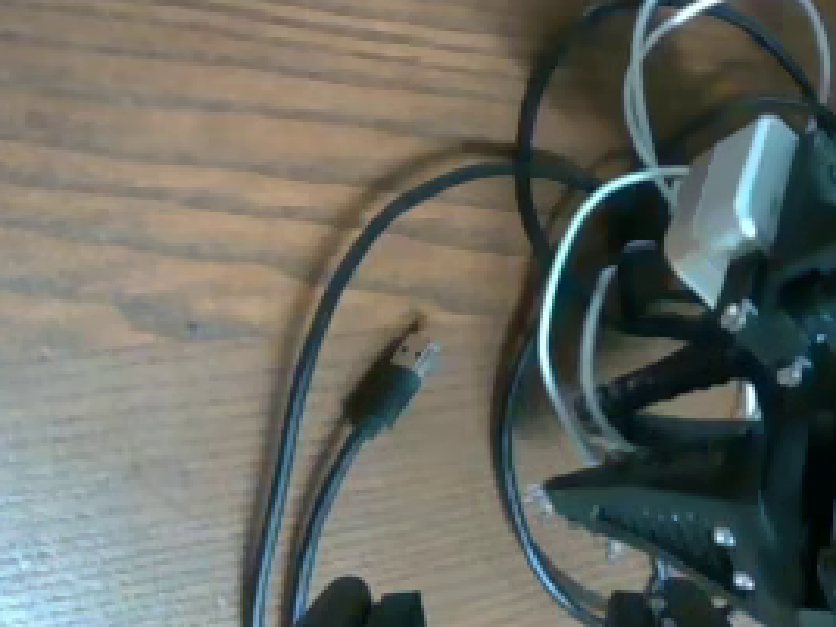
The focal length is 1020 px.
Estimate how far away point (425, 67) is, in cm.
31.0
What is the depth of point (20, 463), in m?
0.248
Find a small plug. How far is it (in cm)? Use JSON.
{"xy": [394, 382], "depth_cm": 29.4}
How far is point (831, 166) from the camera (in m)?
0.226
